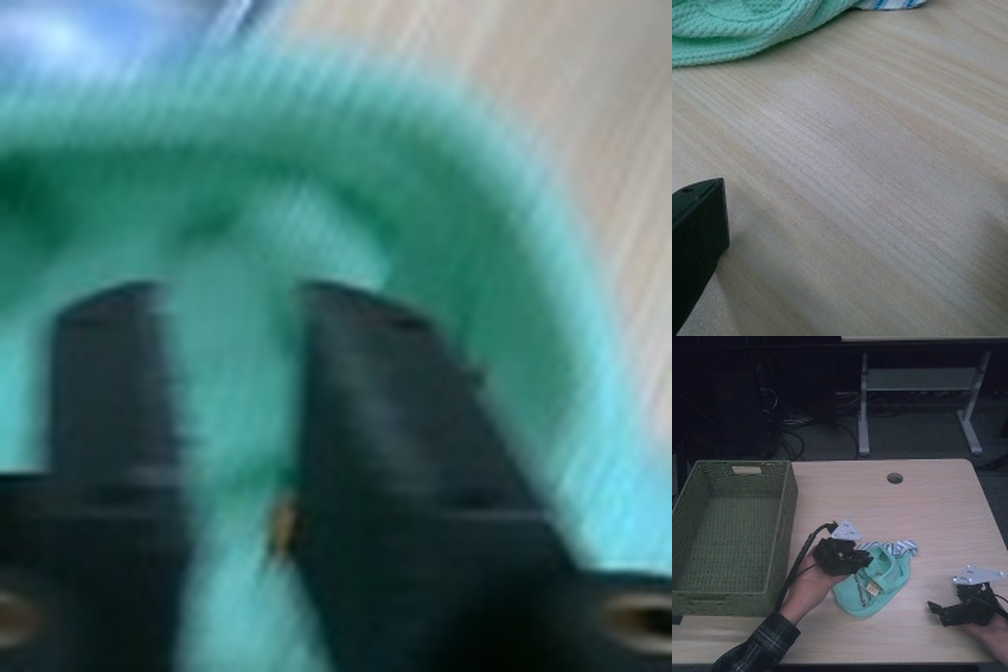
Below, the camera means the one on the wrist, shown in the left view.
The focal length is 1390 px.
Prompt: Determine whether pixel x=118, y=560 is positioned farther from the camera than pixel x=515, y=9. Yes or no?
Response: No

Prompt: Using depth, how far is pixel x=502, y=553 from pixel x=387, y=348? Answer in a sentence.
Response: The straight-line distance between pixel x=502, y=553 and pixel x=387, y=348 is 2.4 cm.

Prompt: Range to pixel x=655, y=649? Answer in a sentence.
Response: From where the picture was taken, pixel x=655, y=649 is about 7.2 cm away.

